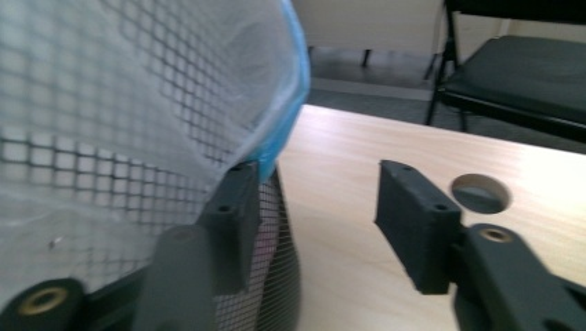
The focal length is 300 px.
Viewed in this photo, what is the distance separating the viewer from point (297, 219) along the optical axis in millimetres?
295

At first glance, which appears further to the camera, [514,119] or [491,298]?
[514,119]

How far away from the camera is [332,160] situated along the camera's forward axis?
34.8cm

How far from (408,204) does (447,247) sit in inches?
0.54

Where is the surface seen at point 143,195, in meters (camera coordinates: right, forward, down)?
(-0.045, 0.089, 0.009)

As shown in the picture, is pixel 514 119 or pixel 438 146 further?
pixel 514 119

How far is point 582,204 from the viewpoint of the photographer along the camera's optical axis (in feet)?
0.834

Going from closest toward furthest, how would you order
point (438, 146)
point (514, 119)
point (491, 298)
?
point (491, 298), point (438, 146), point (514, 119)

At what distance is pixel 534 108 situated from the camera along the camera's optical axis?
2.345ft

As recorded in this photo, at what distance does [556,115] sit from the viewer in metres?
0.690

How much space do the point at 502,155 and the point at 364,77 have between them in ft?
5.296

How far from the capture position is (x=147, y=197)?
0.090 metres

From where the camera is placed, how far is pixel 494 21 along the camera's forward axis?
1154mm

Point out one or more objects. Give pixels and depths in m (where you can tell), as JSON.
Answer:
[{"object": "blue hem", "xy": [288, 130]}, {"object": "mesh bin", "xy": [270, 275]}, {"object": "table", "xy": [346, 228], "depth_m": 0.278}]

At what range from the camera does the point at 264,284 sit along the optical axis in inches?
6.02

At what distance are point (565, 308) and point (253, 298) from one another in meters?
0.119

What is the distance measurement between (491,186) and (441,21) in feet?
4.046

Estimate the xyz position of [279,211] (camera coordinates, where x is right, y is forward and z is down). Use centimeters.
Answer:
(-0.7, 16.2, 2.5)
